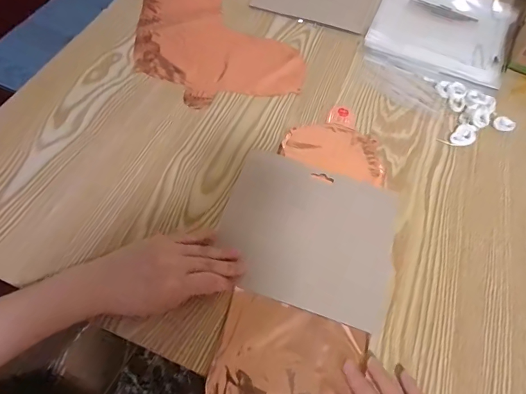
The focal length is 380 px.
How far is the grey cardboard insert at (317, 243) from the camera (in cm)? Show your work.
Opposite edges: (222, 211), (393, 268)
Physical size ≈ 20.2 cm
Apparent size = √((393 - 222)² + (268 - 211)²) = 180 px
Distance = focal length · physical size / apparent size = 380 · 20.2 / 180 = 42.6 cm
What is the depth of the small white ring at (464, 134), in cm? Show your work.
Opposite edges: (450, 135), (477, 134)
Physical size ≈ 3.6 cm
Apparent size = √((477 - 450)² + (135 - 134)²) = 27 px
Distance = focal length · physical size / apparent size = 380 · 3.6 / 27 = 50.7 cm
